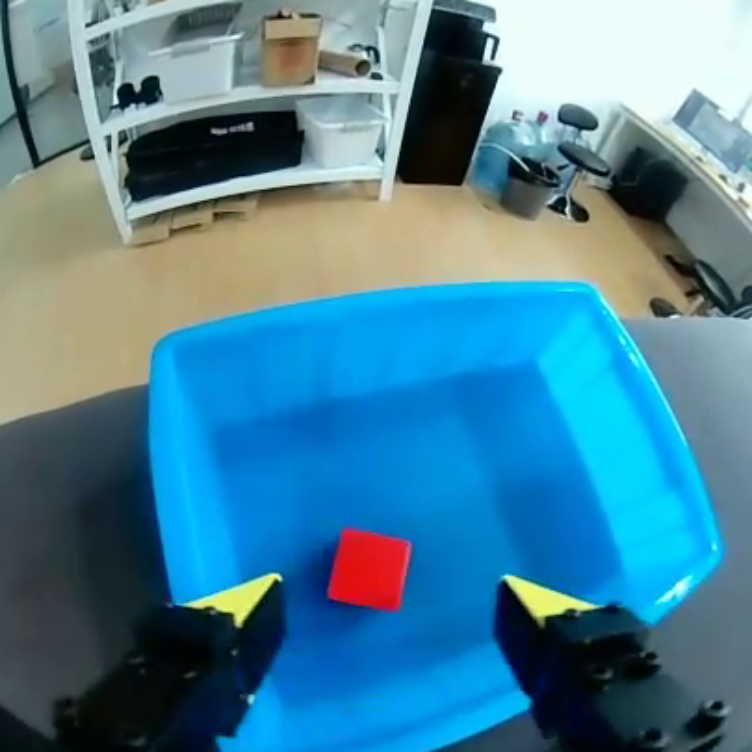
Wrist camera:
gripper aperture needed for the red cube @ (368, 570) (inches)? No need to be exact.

Just about 1in.

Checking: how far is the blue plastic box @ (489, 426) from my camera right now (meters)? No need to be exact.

Approximately 0.22m.

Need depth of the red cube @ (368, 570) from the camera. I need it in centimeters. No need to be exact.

Roughly 15cm.

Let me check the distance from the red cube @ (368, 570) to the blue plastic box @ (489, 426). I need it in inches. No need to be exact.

~4in

